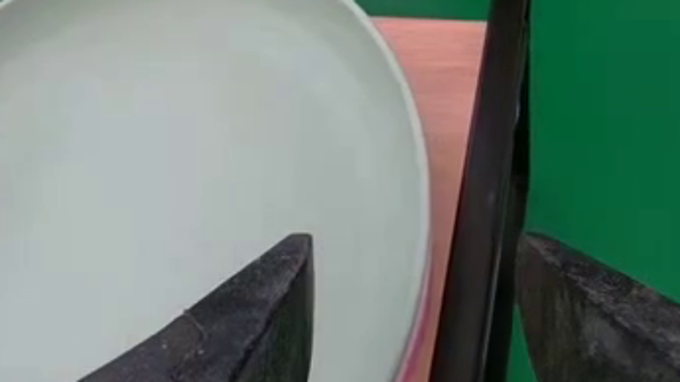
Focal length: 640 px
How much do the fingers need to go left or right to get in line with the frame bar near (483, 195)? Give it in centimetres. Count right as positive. 2.3
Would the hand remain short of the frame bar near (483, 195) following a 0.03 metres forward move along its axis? yes
